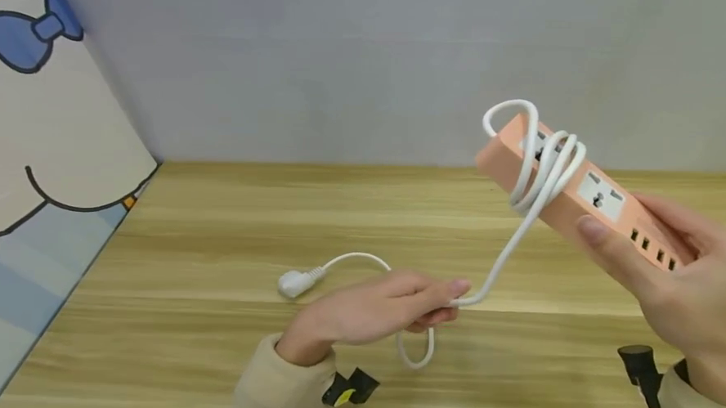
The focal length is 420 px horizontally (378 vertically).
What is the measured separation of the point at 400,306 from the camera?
32.0cm

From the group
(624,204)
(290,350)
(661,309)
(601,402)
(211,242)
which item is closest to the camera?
(661,309)

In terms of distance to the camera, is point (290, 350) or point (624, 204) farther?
point (290, 350)

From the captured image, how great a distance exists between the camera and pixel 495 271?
0.28m

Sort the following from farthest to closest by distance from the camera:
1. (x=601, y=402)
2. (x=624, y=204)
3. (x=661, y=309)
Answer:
(x=601, y=402)
(x=624, y=204)
(x=661, y=309)

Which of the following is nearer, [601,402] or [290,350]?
[290,350]

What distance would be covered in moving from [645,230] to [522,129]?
0.357 ft

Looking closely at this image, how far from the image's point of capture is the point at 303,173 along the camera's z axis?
2.408 feet

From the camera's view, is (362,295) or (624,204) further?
(362,295)

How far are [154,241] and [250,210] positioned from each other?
5.65 inches

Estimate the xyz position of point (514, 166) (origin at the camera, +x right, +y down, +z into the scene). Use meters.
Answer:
(0.096, -0.026, 0.257)

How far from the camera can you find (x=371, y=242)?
607 mm

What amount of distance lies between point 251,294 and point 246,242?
0.10 m

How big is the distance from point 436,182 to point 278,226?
0.27m

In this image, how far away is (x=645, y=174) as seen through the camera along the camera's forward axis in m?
0.65

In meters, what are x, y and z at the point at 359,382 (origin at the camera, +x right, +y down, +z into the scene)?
(-0.003, 0.178, 0.373)

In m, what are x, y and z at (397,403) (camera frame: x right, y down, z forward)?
(0.038, 0.243, 0.454)

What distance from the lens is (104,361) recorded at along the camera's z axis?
1.685ft

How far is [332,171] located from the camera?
28.91 inches

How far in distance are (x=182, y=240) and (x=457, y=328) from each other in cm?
42.3

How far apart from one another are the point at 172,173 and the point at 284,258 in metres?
0.31

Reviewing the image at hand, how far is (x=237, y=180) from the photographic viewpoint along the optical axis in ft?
2.39

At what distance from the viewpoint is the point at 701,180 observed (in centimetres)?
61.8
